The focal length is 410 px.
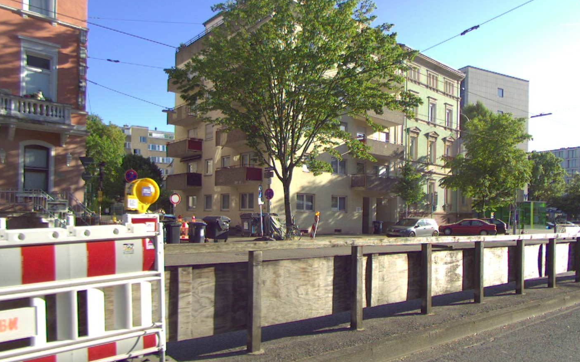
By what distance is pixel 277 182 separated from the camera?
27580 mm

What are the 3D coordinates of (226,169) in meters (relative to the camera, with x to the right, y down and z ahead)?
(-4.39, -0.73, 28.10)

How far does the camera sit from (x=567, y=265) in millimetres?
9154

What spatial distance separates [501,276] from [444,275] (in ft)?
5.89

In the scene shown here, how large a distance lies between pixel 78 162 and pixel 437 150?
34315mm

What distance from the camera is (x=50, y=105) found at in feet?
56.5

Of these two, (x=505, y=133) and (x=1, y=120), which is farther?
(x=505, y=133)

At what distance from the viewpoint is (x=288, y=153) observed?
2424cm

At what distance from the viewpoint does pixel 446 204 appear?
1712 inches

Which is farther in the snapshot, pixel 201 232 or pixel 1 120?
pixel 201 232

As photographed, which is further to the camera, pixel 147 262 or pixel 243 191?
pixel 243 191

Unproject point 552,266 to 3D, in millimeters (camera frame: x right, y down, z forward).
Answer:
(5433, 1708, 8581)

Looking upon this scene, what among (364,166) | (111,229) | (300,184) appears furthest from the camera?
(364,166)

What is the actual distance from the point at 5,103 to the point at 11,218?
447cm

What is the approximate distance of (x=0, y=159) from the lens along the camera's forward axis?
16.6 meters

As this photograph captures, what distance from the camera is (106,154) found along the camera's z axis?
58572mm

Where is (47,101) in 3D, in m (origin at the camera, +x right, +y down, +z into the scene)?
(-10.24, -3.21, 17.09)

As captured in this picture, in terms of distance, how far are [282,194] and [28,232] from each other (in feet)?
51.2

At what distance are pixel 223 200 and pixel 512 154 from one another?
2589 centimetres

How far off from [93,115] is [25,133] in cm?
5014

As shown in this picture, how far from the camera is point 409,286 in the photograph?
5468 millimetres

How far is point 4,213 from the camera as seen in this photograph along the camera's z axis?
15328mm

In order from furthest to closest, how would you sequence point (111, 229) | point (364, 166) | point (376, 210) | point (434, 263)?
point (376, 210), point (364, 166), point (111, 229), point (434, 263)
